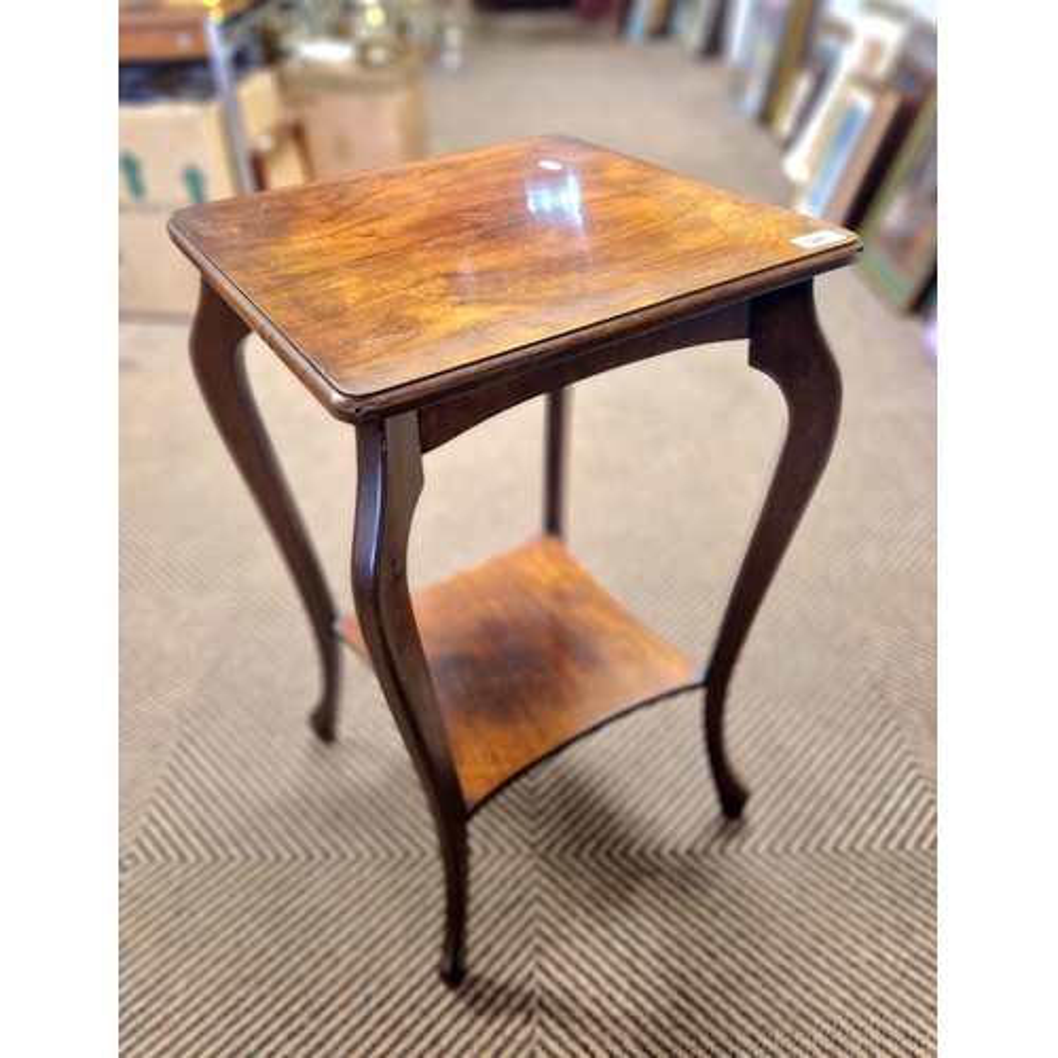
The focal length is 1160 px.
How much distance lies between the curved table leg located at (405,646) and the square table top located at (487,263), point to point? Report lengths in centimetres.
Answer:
35.5
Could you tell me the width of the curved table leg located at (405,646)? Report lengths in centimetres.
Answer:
4.5
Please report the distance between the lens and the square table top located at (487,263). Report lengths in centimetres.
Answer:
103.8
